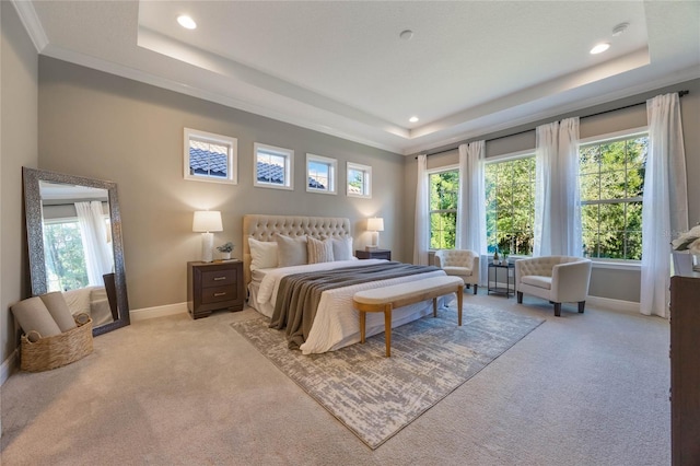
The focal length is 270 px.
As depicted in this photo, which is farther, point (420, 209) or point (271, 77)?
point (420, 209)

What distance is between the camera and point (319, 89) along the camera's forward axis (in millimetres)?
4117

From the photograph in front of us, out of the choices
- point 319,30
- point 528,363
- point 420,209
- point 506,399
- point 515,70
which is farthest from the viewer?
point 420,209

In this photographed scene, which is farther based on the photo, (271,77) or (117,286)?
(271,77)

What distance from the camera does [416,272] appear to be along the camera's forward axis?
11.7 feet

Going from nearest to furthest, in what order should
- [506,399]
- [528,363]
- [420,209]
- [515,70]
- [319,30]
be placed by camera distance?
[506,399], [528,363], [319,30], [515,70], [420,209]

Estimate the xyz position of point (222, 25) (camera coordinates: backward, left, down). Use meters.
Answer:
(-2.80, 1.32, -2.14)

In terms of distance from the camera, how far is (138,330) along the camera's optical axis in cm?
302

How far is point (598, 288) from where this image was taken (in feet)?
13.3

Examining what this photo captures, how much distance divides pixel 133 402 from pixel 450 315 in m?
3.30

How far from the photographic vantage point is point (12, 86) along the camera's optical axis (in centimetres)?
223

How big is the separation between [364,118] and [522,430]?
4.71m

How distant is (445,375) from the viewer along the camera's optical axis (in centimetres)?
214

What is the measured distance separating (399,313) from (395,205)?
12.7 feet

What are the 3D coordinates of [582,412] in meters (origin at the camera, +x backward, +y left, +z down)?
(-1.71, -1.47, 1.14)

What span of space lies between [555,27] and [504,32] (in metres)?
0.49

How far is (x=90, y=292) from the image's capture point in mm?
2826

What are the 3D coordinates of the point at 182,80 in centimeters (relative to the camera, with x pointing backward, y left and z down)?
(-350, 217, -197)

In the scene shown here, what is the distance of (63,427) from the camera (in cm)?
156

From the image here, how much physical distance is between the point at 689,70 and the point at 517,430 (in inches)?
188

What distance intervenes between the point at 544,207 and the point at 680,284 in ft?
12.4

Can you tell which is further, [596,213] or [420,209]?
[420,209]

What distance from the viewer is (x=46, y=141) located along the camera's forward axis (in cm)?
285
